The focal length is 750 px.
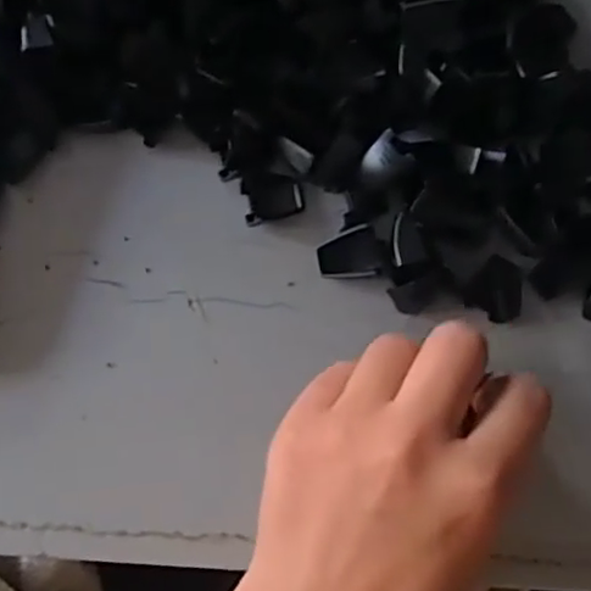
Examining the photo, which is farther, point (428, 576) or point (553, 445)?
point (553, 445)

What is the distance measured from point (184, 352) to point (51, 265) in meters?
0.060

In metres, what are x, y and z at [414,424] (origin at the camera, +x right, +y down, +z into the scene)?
(0.034, 0.037, 0.217)

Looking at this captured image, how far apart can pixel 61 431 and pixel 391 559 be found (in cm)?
12.7

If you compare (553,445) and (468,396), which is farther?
(553,445)

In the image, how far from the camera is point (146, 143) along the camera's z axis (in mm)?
283

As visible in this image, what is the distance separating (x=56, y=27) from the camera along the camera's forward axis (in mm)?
256

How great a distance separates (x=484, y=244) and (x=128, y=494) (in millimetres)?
162

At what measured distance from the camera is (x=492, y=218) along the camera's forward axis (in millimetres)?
284

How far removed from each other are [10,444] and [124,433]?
41 mm

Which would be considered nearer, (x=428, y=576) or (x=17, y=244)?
(x=428, y=576)

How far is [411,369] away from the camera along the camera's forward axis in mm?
230

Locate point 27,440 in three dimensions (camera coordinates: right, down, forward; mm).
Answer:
(-98, 53, 266)

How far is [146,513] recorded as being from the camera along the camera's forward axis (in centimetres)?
26.8

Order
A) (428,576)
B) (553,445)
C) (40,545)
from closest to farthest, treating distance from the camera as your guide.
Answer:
(428,576) → (40,545) → (553,445)

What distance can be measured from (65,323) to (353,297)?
10.8 centimetres

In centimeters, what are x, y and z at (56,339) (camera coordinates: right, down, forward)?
(-8.9, 1.7, 27.2)

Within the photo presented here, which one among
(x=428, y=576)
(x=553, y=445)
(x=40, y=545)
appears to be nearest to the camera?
(x=428, y=576)

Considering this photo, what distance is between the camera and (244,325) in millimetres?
280

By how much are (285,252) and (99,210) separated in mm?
73

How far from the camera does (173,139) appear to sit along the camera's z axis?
0.929 ft

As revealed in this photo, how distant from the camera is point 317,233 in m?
0.287

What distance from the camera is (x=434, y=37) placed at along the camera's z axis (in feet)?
0.933
